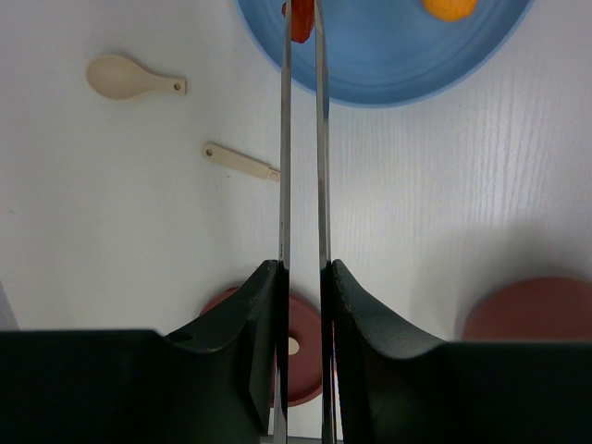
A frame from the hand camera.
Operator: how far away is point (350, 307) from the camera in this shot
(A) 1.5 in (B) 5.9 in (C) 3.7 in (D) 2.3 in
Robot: C
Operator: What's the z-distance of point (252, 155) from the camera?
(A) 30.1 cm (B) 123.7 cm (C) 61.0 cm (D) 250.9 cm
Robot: A
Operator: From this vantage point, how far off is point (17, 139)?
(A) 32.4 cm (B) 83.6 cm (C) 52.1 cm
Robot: A
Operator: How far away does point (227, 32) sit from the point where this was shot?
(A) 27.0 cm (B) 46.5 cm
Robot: A
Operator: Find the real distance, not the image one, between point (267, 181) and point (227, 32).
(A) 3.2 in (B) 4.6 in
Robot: B
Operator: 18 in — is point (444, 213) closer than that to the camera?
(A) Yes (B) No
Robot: A
